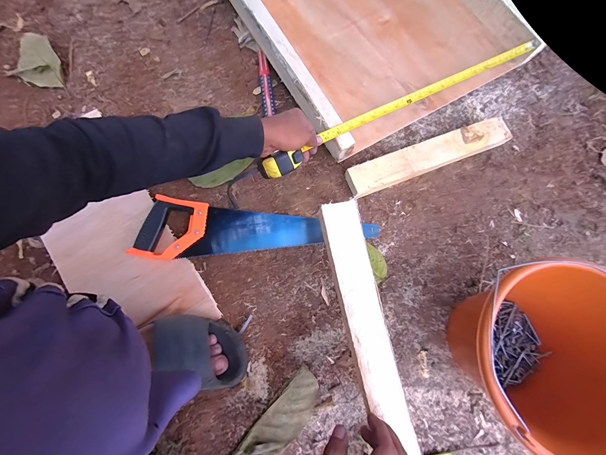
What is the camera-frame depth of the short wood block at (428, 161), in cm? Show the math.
Opposite edges: (348, 184), (507, 126)
Actual size parallel to the image plane ≈ 34.9 cm
Size in the image = √((507 - 348)² + (184 - 126)²) = 169 px
Focal length ≈ 270 px
Distance from the camera = focal length × actual size / size in the image = 270 × 34.9 / 169 = 55.8 cm
